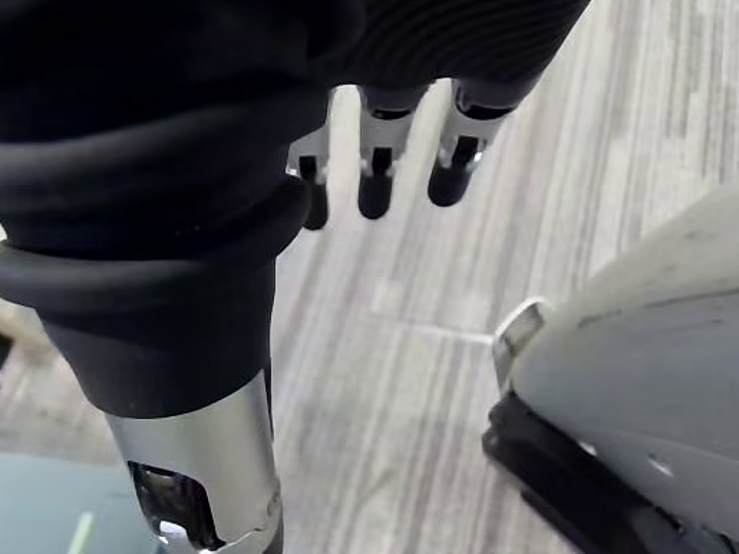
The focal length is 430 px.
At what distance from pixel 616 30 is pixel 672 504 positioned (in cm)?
70.3

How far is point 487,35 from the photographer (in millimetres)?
76

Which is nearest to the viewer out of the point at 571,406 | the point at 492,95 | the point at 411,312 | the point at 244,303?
the point at 244,303

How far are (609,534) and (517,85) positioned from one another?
0.538ft

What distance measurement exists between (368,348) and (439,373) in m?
0.099

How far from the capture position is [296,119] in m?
0.059

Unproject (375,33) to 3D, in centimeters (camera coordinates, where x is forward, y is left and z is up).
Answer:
(7.3, -0.1, 4.1)

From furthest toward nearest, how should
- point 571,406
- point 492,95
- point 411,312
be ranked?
point 411,312, point 571,406, point 492,95

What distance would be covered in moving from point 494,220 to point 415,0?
21.25 inches

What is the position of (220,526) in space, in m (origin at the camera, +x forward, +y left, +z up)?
(0.091, 0.032, -0.053)

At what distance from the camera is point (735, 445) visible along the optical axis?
0.109 meters

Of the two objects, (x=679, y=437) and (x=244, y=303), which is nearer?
(x=244, y=303)

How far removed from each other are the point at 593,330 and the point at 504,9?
3.71 inches

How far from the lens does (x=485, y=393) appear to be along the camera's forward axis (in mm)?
496

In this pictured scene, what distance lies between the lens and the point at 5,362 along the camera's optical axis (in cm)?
77.7

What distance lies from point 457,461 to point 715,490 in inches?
14.98

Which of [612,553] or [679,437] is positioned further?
[612,553]

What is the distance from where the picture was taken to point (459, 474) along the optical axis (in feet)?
1.550

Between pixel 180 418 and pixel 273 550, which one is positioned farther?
pixel 273 550

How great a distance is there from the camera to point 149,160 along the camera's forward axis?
47mm

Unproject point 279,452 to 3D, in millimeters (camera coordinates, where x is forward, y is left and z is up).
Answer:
(551, 116, -226)

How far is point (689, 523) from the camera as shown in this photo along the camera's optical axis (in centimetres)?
15.8

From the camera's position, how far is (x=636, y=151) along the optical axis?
0.554m
